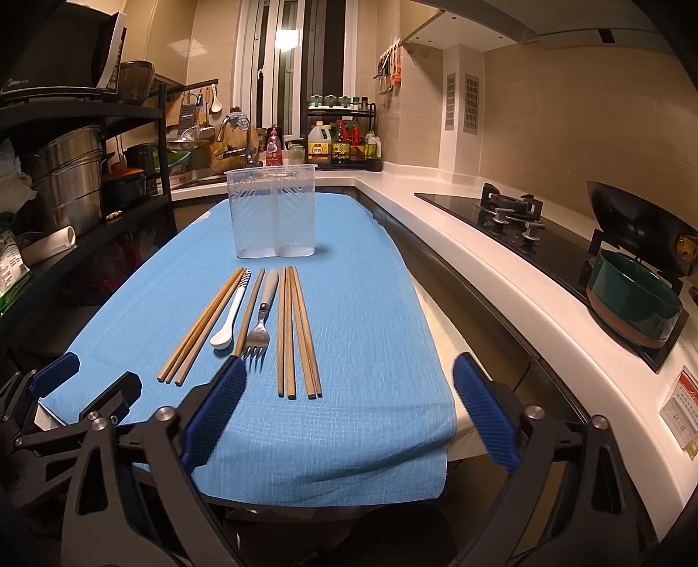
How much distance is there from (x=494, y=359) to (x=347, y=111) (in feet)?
4.86

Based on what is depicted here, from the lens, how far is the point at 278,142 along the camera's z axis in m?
1.36

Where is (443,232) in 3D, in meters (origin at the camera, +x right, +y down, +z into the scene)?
(0.156, -0.088, 0.421)

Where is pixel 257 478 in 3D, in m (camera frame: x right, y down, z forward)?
(-0.067, 0.139, 0.148)

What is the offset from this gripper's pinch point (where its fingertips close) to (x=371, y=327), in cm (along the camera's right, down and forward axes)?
(2.4, 0.9, 16.1)

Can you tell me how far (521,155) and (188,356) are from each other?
1158 millimetres

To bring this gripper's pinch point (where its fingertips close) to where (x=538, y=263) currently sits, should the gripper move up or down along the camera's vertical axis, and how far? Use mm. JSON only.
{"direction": "up", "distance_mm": 70}

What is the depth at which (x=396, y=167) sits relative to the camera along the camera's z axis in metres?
1.18

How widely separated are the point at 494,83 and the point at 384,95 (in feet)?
1.95

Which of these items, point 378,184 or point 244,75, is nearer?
point 378,184

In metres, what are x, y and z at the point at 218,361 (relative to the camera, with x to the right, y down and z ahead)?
(-0.128, 0.074, 0.233)

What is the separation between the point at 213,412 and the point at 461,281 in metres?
0.40

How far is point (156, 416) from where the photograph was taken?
2.39 inches

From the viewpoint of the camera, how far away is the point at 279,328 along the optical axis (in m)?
0.28

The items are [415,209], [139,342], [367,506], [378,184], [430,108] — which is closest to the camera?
[367,506]

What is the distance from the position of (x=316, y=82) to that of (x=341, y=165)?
2.113ft

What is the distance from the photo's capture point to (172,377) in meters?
0.21

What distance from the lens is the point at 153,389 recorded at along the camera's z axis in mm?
189

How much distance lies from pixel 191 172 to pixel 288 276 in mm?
1467

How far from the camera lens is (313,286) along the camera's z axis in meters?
0.37

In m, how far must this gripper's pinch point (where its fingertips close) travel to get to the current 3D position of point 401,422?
0.10

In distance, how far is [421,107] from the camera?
1025mm

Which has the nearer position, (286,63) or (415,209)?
(415,209)

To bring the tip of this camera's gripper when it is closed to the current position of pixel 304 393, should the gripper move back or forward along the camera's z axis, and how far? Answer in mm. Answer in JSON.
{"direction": "forward", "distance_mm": 82}

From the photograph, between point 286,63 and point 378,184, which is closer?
point 378,184

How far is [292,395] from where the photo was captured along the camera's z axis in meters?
0.20

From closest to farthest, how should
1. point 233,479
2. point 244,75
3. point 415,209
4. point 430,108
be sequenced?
point 233,479 < point 415,209 < point 430,108 < point 244,75
